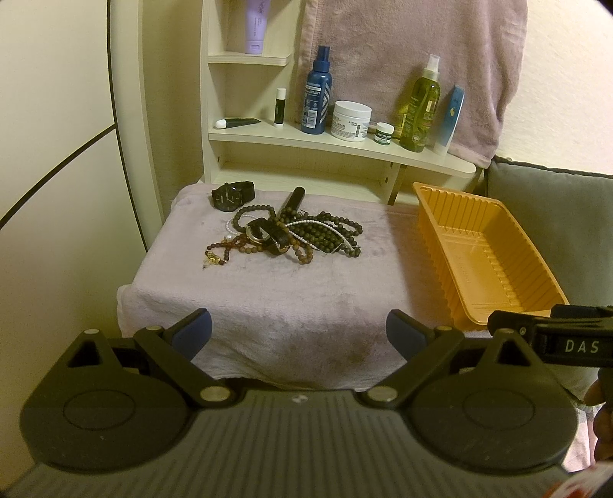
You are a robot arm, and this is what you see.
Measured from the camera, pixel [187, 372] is 2.6 inches away.
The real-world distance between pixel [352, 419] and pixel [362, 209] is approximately 17.4 inches.
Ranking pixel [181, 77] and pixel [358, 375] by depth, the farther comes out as pixel [181, 77].
